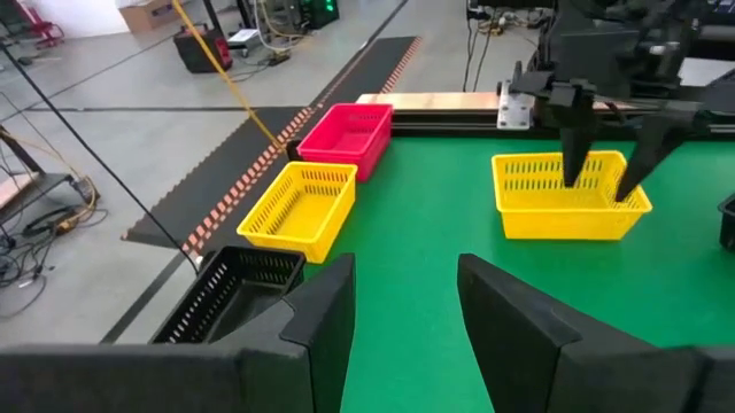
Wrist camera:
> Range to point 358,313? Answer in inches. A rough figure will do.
16 inches
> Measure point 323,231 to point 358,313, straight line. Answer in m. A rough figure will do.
0.10 metres
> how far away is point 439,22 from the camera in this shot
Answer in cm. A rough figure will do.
379 centimetres
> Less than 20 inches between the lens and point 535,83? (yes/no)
Yes
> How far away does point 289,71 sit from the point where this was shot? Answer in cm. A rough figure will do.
341 centimetres
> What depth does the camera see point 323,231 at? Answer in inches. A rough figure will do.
17 inches
